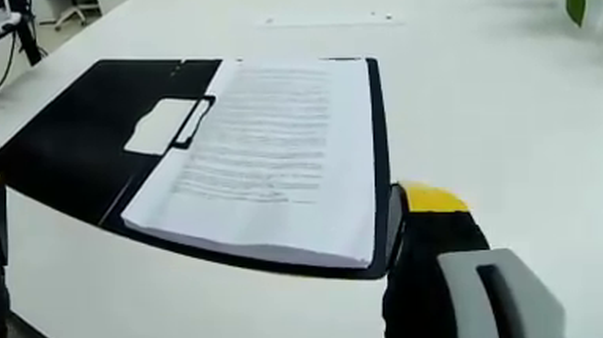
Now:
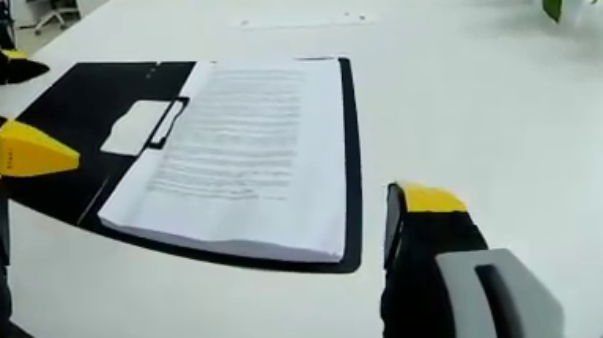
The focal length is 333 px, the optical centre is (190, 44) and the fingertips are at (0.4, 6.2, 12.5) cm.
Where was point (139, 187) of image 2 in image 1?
[164, 188]
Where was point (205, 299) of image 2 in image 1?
[229, 304]
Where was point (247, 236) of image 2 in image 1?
[275, 240]
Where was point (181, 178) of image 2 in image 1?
[207, 179]
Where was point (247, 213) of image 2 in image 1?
[276, 216]
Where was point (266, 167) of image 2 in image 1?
[295, 169]
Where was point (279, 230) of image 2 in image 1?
[308, 234]
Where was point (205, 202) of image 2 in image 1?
[231, 204]
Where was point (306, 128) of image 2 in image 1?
[334, 129]
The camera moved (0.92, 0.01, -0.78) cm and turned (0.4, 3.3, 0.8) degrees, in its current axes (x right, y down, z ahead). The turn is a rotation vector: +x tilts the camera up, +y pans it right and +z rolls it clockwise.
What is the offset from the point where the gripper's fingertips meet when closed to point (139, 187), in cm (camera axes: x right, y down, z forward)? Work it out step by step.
Match in image 1: (164, 188)
Lens distortion: small
With the camera's turn undone = (164, 188) rotated by (-0.4, -3.3, -0.8) degrees = (147, 192)
Shift in x = 147 - 139 = 8 px, too small to triangulate
Estimated depth ~ 30.1 cm
Right of the camera ~ -5.0 cm
Down from the camera ~ 14.0 cm
Offset = (right, down, depth) - fingertips = (-5.0, 14.0, 30.1) - (0.4, 6.2, 12.5) = (-5.4, 7.8, 17.6) cm
Between the fingers? no
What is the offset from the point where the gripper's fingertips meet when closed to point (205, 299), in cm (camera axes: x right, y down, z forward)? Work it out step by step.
Match in image 1: (229, 304)
Lens distortion: too large to triangulate
Estimated depth ~ 19.2 cm
Right of the camera ~ 1.1 cm
Down from the camera ~ 18.8 cm
Offset = (right, down, depth) - fingertips = (1.1, 18.8, 19.2) - (0.4, 6.2, 12.5) = (0.7, 12.6, 6.7) cm
Between the fingers? no
